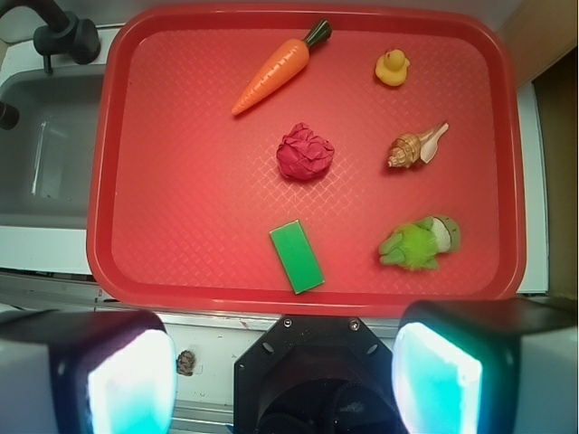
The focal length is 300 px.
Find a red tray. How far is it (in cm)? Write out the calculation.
Position in the image: (181, 226)
Opposite edges: (95, 152), (521, 166)
Size in the image = √((521 − 95)² + (166 − 152)²) = 426 px
Physical size ≈ 43.8 cm
Depth = focal length × physical size ÷ size in the image = 300 × 43.8 ÷ 426 = 30.8 cm
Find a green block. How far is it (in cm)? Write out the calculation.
Position in the image: (297, 257)
Opposite edges: (283, 225), (311, 289)
Size in the image = √((311 − 283)² + (289 − 225)²) = 70 px
Physical size ≈ 6.6 cm
Depth = focal length × physical size ÷ size in the image = 300 × 6.6 ÷ 70 = 28.3 cm
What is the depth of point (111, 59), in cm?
31.6
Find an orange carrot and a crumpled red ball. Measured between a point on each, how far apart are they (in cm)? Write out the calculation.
Orange carrot: at (274, 70), depth ≈ 30.1 cm
Crumpled red ball: at (305, 152), depth ≈ 28.3 cm
Offset across the image ≈ 9.3 cm
Depth offset = 30.1 − 28.3 = 1.8 cm
Total distance = √(offset across the image² + depth offset²) = √(9.3² + 1.8²) = 9.5 cm
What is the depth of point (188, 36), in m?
0.328
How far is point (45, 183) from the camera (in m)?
0.337
